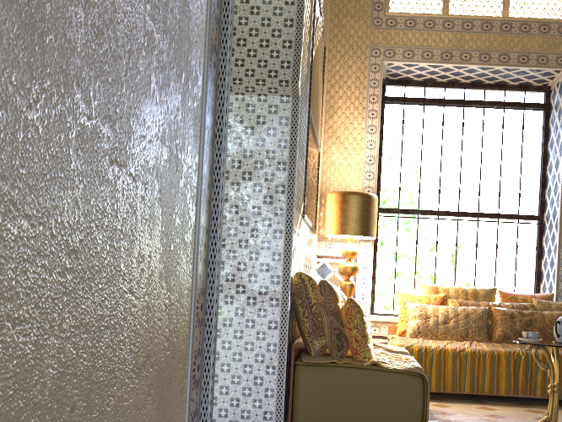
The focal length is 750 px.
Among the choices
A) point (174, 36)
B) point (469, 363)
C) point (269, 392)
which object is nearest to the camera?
point (174, 36)

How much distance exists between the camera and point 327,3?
1096 cm

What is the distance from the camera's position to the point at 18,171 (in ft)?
4.44

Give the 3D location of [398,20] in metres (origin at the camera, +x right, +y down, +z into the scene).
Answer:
(1.82, -2.91, 11.74)

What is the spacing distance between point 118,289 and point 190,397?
988 mm

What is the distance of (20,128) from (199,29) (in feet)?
4.88

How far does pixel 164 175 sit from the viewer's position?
2.33 metres

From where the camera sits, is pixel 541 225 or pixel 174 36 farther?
pixel 541 225

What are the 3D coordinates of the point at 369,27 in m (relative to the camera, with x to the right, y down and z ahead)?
(1.37, -2.81, 11.78)

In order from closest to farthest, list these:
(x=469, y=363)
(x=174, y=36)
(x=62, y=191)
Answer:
(x=62, y=191)
(x=174, y=36)
(x=469, y=363)

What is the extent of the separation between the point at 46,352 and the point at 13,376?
0.46ft

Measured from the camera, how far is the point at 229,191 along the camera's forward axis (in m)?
6.63

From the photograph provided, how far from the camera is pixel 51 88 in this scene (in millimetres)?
1488

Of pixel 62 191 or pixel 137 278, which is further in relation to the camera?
pixel 137 278

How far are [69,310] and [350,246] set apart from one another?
9.12m

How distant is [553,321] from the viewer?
33.8 feet

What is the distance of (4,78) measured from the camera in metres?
1.30

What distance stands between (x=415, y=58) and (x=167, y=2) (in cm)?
980

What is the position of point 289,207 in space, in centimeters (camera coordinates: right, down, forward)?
(7, -3, 654)

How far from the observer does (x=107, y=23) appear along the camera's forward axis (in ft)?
5.88

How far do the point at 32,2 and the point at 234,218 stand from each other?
5215mm

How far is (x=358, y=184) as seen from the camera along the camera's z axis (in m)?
11.5

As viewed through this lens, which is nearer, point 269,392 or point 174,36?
point 174,36
